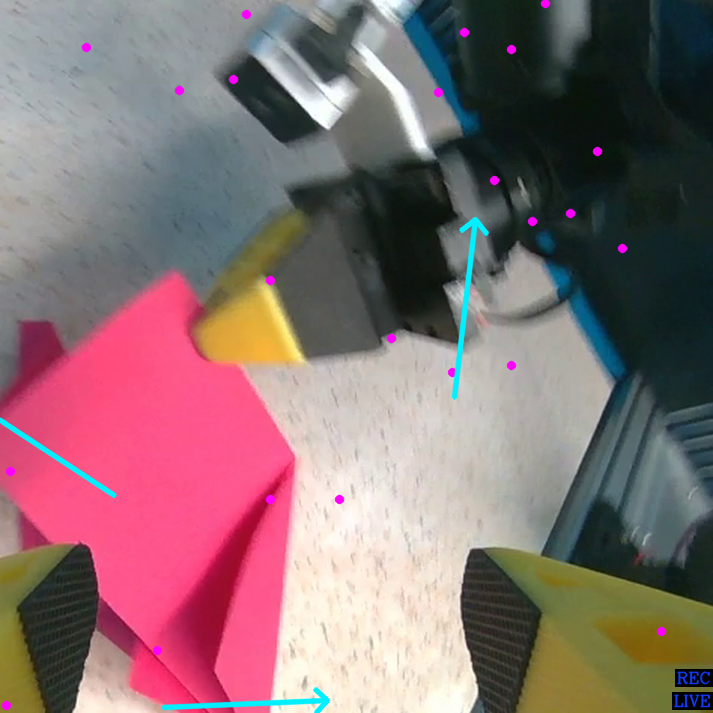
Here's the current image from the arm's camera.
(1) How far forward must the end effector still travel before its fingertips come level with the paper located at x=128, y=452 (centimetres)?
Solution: ~9.6 cm
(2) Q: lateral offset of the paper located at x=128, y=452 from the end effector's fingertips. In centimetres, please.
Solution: Left by 5.2 cm
